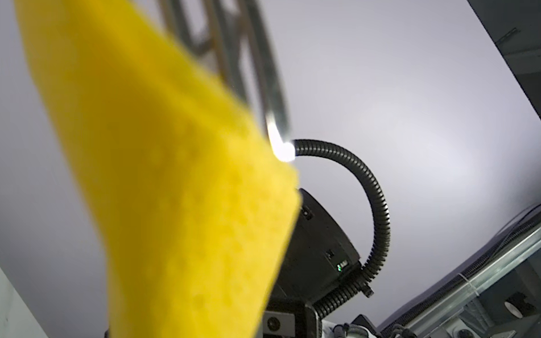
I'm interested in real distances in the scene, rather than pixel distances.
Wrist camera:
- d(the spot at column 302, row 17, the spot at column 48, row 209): 22.6 inches.
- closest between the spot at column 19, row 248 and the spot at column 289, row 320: The spot at column 289, row 320.
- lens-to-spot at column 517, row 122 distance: 33.4 inches.
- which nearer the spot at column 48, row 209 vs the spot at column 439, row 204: The spot at column 48, row 209.
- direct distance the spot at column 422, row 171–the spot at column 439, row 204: 2.6 inches.
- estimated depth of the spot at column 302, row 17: 28.2 inches.
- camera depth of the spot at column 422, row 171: 32.2 inches.
